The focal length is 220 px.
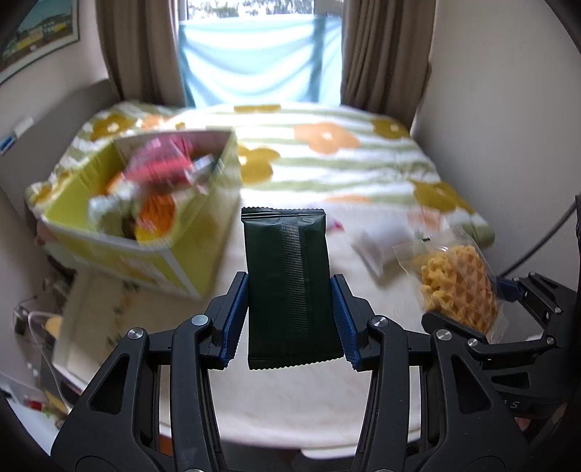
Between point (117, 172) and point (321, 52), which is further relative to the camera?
point (321, 52)

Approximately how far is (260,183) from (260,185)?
14mm

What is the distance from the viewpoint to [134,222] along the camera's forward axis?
1.031ft

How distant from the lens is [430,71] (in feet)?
2.972

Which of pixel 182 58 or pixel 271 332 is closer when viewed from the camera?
pixel 271 332

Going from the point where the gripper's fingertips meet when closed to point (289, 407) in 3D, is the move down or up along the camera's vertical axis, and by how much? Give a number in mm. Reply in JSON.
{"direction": "down", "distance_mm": 189}

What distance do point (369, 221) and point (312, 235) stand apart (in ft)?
0.978

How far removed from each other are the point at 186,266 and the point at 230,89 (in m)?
1.425

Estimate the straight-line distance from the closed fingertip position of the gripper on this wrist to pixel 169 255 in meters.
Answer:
0.149

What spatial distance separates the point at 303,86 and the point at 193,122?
0.742m

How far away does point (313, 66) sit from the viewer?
3.825 ft

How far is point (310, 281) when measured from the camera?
123 millimetres

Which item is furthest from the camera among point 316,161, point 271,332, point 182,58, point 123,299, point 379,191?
point 182,58

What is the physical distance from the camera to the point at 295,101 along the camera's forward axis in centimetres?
134.5

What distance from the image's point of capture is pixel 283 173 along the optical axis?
779 millimetres

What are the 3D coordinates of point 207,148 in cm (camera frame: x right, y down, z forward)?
(-15.8, -14.1, 38.4)

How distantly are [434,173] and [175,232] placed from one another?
39.01 inches

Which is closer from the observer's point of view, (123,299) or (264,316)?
(264,316)

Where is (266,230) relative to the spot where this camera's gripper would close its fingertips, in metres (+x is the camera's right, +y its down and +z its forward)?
(-0.014, -0.031, 0.003)

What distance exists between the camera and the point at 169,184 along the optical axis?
0.300 m

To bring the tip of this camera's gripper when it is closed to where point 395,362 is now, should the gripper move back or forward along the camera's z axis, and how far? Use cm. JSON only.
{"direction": "back", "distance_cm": 7.4}

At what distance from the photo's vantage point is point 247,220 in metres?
0.135

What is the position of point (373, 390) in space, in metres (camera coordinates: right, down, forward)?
(0.026, 0.053, 0.052)

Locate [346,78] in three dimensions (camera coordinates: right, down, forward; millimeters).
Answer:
(342, -888, 1134)

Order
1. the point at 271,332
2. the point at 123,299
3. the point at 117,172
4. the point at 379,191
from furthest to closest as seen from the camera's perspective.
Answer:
1. the point at 379,191
2. the point at 117,172
3. the point at 123,299
4. the point at 271,332

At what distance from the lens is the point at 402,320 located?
278mm

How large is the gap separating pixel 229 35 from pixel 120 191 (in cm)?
132.8
